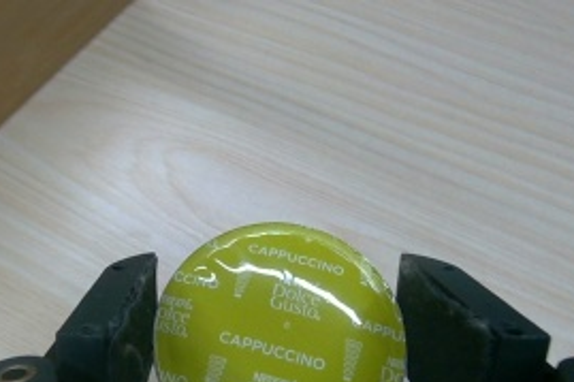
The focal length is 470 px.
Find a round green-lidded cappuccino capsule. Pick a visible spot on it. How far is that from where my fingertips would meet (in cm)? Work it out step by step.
Where the fingertips would meet: at (272, 282), depth ≈ 11.2 cm
Round green-lidded cappuccino capsule: at (282, 346), depth ≈ 8.0 cm
Forward = object depth - fingertip depth = 8.0 - 11.2 = -3.2 cm
Right of the fingertips ≈ -0.1 cm
Down from the fingertips ≈ 0.9 cm
Straight-line distance = √(forward² + right² + down²) = √((-3.2)² + (-0.1)² + 0.9²) = 3.3 cm
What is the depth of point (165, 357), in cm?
8.3
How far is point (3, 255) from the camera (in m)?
0.16
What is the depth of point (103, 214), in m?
0.17
